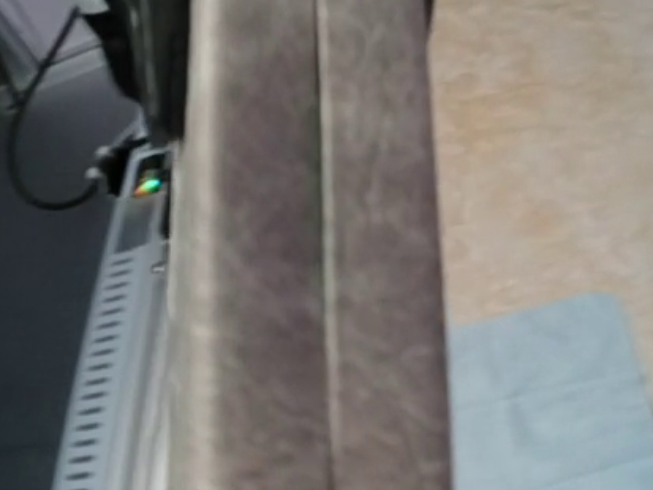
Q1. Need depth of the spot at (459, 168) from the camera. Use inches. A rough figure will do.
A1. approx. 20 inches

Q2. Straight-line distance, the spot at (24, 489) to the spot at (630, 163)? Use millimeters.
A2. approx. 409 millimeters

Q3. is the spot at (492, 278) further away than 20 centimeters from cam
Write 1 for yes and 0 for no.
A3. 1

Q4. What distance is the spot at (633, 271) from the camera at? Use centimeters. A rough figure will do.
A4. approx. 40 centimeters

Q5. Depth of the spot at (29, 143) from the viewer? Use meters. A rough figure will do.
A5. approx. 0.72 meters

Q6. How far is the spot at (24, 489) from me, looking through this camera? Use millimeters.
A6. approx. 460 millimeters

